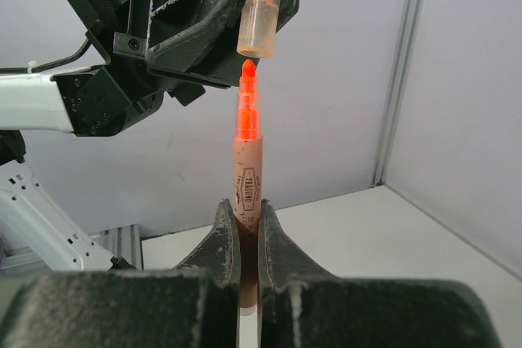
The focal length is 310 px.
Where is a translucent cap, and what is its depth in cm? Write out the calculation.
Position in the image: (261, 39)
Opposite edges: (240, 25), (276, 30)
Apparent span = √((276 − 240)² + (30 − 25)²) = 36 px
True span ≈ 1.3 cm
Distance from the camera = focal length × true span ÷ apparent span = 310 × 1.3 ÷ 36 = 11.2 cm
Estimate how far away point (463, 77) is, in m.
0.682
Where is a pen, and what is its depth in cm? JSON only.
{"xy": [248, 130], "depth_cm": 10.7}
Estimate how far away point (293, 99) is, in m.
0.778
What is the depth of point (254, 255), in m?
0.087
